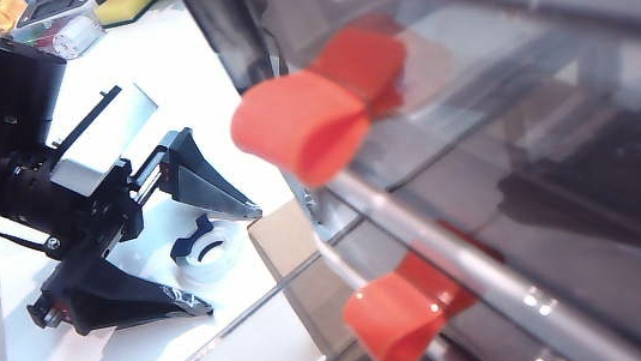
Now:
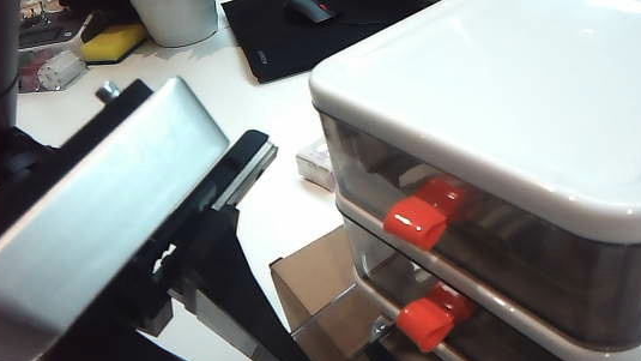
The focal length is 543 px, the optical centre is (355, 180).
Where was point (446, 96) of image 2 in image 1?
out of view
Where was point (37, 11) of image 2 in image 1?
out of view
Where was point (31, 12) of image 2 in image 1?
out of view
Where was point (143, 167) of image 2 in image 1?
out of view
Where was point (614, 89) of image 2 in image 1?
out of view
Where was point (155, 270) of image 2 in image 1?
out of view
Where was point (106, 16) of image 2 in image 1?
out of view
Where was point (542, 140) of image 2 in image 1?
out of view
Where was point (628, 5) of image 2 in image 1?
out of view
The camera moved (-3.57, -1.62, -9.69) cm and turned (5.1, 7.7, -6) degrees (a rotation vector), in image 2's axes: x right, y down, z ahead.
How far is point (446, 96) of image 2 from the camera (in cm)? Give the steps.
Match in image 1: out of view, so can't triangulate
Depth by eye ≈ 17.0 cm
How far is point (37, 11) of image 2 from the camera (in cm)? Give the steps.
Match in image 1: out of view, so can't triangulate
Depth by eye ≈ 106.2 cm
